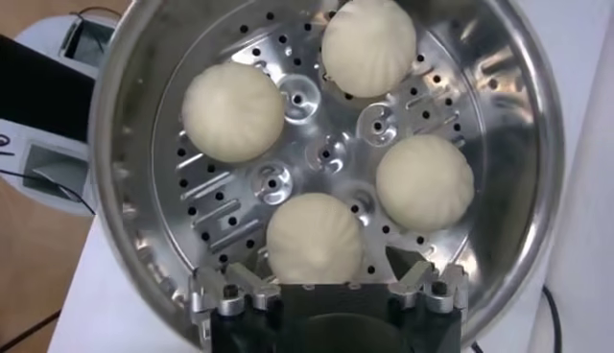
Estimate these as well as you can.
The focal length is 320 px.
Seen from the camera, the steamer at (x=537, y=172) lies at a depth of 0.206 m.
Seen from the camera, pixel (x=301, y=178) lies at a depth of 0.258 m.
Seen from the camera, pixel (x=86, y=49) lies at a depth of 0.928 m.
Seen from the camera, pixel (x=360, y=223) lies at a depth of 0.260 m.
